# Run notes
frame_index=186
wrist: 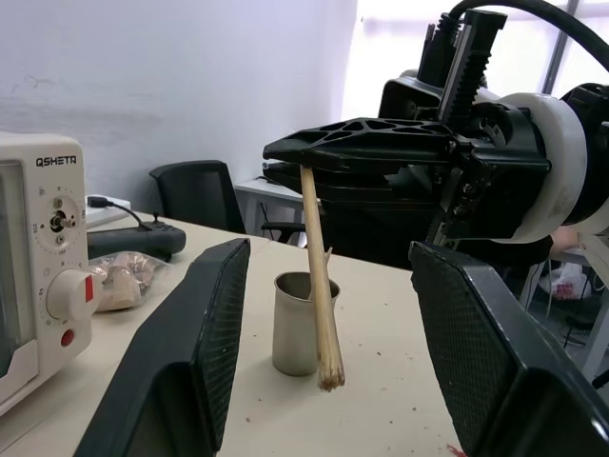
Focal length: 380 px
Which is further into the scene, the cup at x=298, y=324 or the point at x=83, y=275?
The cup at x=298, y=324 lies farther out.
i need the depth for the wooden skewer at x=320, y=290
Depth: 95 millimeters.
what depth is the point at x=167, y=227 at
It's about 601 millimeters away.
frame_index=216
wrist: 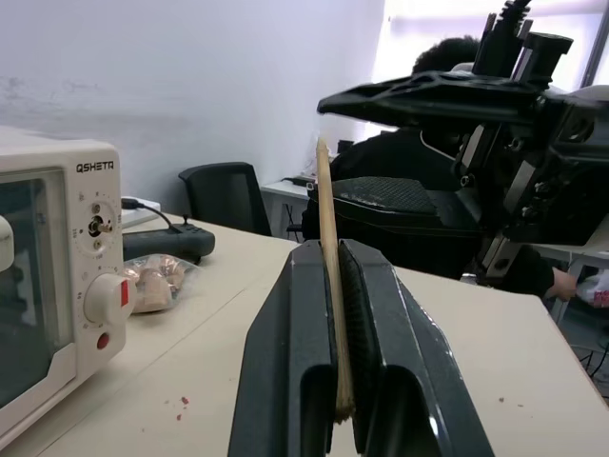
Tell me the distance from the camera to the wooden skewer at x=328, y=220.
The camera is 104 millimeters from the wooden skewer at x=328, y=220.
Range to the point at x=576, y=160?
118 millimeters or so.
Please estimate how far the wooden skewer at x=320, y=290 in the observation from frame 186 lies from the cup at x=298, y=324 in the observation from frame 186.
roughly 266 millimeters
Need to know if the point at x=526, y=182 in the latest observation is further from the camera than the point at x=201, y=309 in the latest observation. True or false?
False.
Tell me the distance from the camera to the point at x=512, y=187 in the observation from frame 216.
About 139 millimeters.
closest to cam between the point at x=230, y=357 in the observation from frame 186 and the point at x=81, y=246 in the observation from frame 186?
The point at x=230, y=357 in the observation from frame 186 sits closer.
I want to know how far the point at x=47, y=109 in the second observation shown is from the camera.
Its depth is about 719 millimeters.
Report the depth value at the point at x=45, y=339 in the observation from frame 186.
The point at x=45, y=339 in the observation from frame 186 sits about 277 millimeters away.
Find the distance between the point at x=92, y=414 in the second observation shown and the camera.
Estimated at 279 millimeters.
